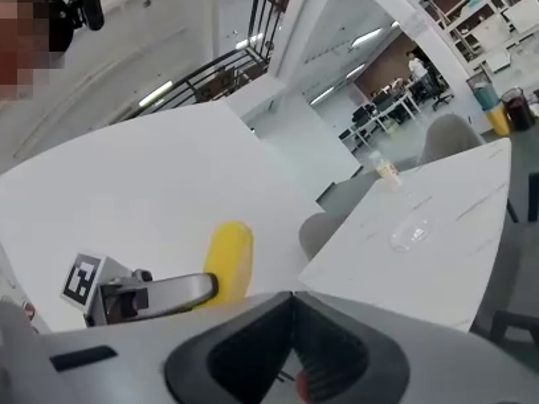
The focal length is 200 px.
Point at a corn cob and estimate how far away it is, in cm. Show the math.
Position in the image: (228, 258)
Endpoints: (204, 263), (252, 263)
Span in pixels = 252 − 204 = 48 px
True span ≈ 5.0 cm
Depth = focal length × true span / span in pixels = 200 × 5.0 / 48 = 20.8 cm
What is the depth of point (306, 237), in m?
1.194
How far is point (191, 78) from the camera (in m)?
3.257
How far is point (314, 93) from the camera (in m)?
4.946
